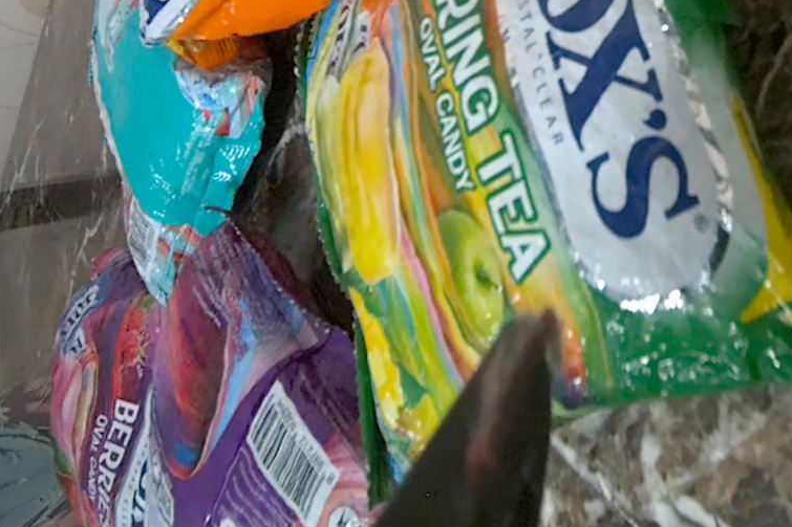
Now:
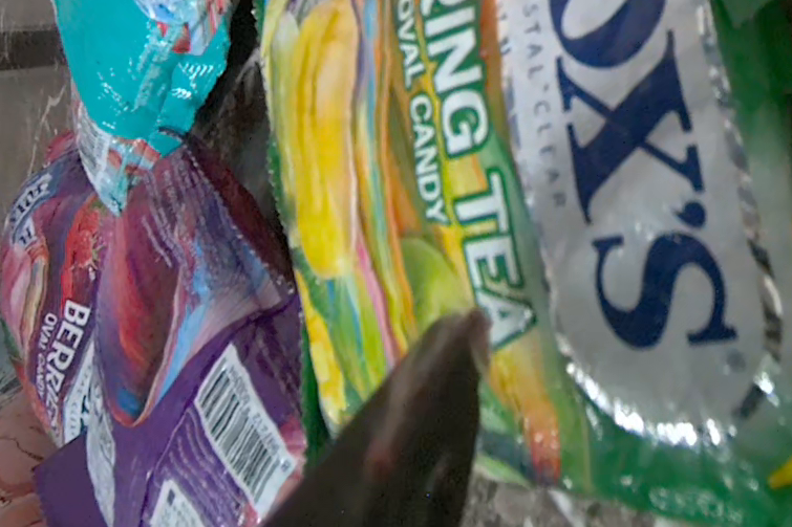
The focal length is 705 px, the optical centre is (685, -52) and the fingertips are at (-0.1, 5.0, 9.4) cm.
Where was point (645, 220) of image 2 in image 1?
[623, 134]
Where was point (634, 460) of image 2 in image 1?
[641, 339]
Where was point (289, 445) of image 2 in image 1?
[332, 459]
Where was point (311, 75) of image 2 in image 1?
[352, 115]
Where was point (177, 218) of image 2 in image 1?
[224, 282]
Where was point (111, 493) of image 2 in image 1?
out of view
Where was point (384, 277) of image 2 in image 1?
[426, 257]
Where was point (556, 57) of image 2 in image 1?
[545, 32]
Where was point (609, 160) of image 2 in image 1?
[592, 97]
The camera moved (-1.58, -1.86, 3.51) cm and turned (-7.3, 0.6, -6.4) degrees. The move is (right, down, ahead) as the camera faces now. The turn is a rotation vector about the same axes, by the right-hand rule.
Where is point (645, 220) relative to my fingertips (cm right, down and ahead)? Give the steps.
Same point in image 1: (623, 134)
Lens distortion: small
With the camera's turn undone = (623, 134) rotated by (7.3, -0.6, 6.4) degrees = (602, 33)
Shift in y = 33 - 220 = -187 px
Pixels from centre = 33 - (-52) = 85 px
Depth = (focal length * move down - pixels from centre * move ahead) / shift = (705 * (-1.86) - 85 * 3.51) / (-187) = (-1311.3 - 298.35) / (-187) = -1609.65 / (-187) = 8.6 cm
Right of the camera ≈ -0.5 cm
Down from the camera ≈ 3.1 cm
From the fingertips = (right, down, depth) - fingertips = (-0.5, 3.1, 8.6) - (-0.1, 5.0, 9.4) = (-0.4, -1.9, -0.8) cm
If I closed now, would that point be between the fingertips? no
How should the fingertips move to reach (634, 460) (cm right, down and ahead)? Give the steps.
Same point in image 1: (641, 339)
Lens distortion: small
With the camera's turn undone = (641, 339) rotated by (7.3, -0.6, 6.4) degrees = (600, 222)
Shift in y = 222 - 460 = -238 px
Pixels from centre = 222 - (-52) = 274 px
Depth = (focal length * move down - pixels from centre * move ahead) / shift = (705 * (-1.86) - 274 * 3.51) / (-238) = (-1311.3 - 961.74) / (-238) = -2273.04 / (-238) = 9.6 cm
Right of the camera ≈ -0.7 cm
Down from the camera ≈ 6.5 cm
From the fingertips = (right, down, depth) - fingertips = (-0.7, 6.5, 9.6) - (-0.1, 5.0, 9.4) = (-0.6, 1.5, 0.2) cm
If I closed now, would that point be between the fingertips? maybe
